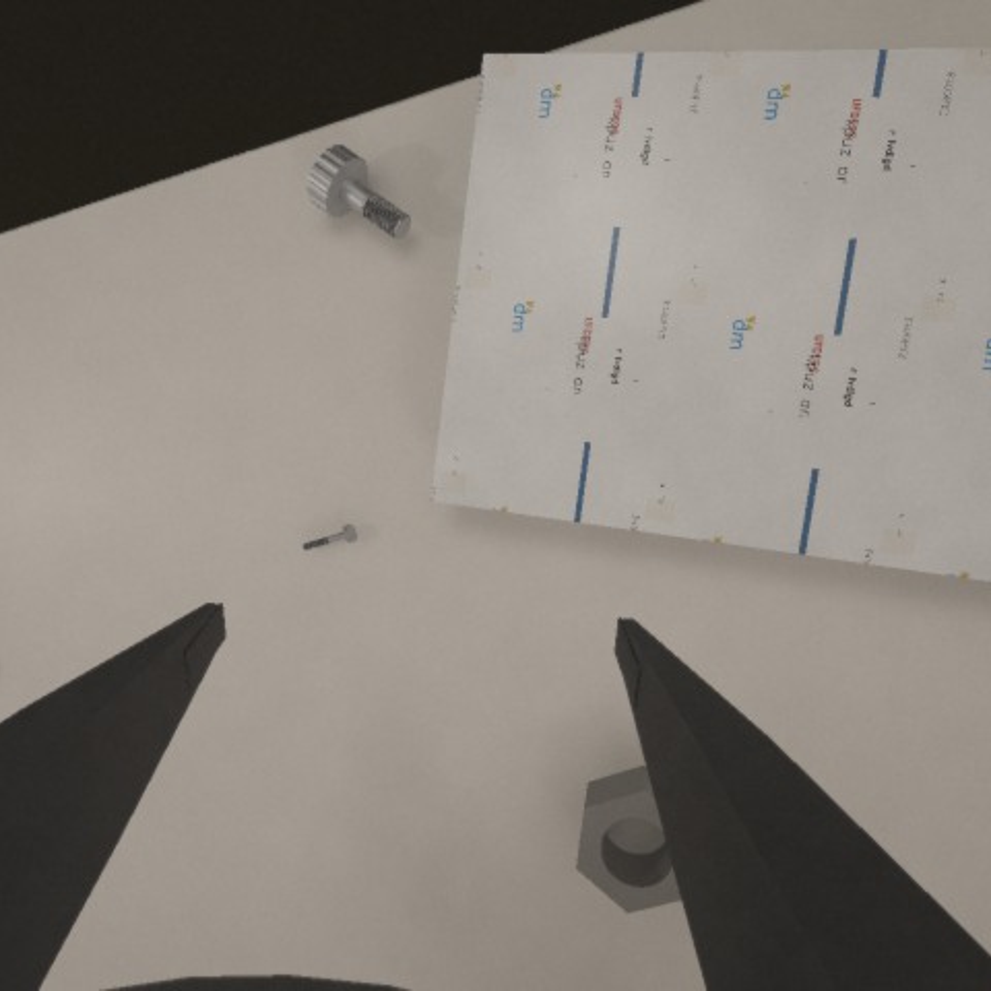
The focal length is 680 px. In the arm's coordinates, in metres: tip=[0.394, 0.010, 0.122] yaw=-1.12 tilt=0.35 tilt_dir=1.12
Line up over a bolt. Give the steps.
Bolt: at (345, 535)
Where the gripper would land: (506, 557)
Offset right in the image ≈ -0.063 m
Offset up in the image ≈ 0.006 m
Image right, in the arm's axes = (cos(yaw), sin(yaw)) = (cos(-1.12), sin(-1.12)) = (0.436, -0.900)
Image up, in the arm's axes = (-sin(yaw), cos(yaw)) = (0.900, 0.436)
Move = offset right × image right + offset up × image up = -0.063 × (0.436, -0.900) + 0.006 × (0.900, 0.436) = (-0.022, 0.059) m
Target = tip + move = (0.394, 0.010) + (-0.022, 0.059) = (0.372, 0.069) m
Distance to move = √((-0.022)² + 0.059²) = 0.063 m
Lined up already (within 0.02 m)? 0.063 ≥ 0.02, so no
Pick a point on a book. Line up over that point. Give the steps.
Book: at (870, 300)
Where the gripper would land: (506, 557)
Offset right in the image ≈ 0.111 m
Offset up in the image ≈ 0.089 m
Image right, in the arm's axes = (cos(yaw), sin(yaw)) = (cos(-1.12), sin(-1.12)) = (0.436, -0.900)
Image up, in the arm's axes = (-sin(yaw), cos(yaw)) = (0.900, 0.436)
Move = offset right × image right + offset up × image up = 0.111 × (0.436, -0.900) + 0.089 × (0.900, 0.436) = (0.128, -0.061) m
Target = tip + move = (0.394, 0.010) + (0.128, -0.061) = (0.522, -0.051) m
Distance to move = √(0.128² + (-0.061)²) = 0.142 m
Lined up already (within 0.02 m)? 0.142 ≥ 0.02, so no
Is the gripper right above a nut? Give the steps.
Nut: at (614, 861)
Where the gripper would land: (506, 557)
Offset right in the image ≈ 0.046 m
Offset up in the image ≈ -0.105 m
Image right, in the arm's axes = (cos(yaw), sin(yaw)) = (cos(-1.12), sin(-1.12)) = (0.436, -0.900)
Image up, in the arm's axes = (-sin(yaw), cos(yaw)) = (0.900, 0.436)
Move = offset right × image right + offset up × image up = 0.046 × (0.436, -0.900) + (-0.105) × (0.900, 0.436) = (-0.074, -0.087) m
Target = tip + move = (0.394, 0.010) + (-0.074, -0.087) = (0.320, -0.077) m
Distance to move = √((-0.074)² + (-0.087)²) = 0.114 m
Lined up (within 0.02 m)? 0.114 ≥ 0.02, so no
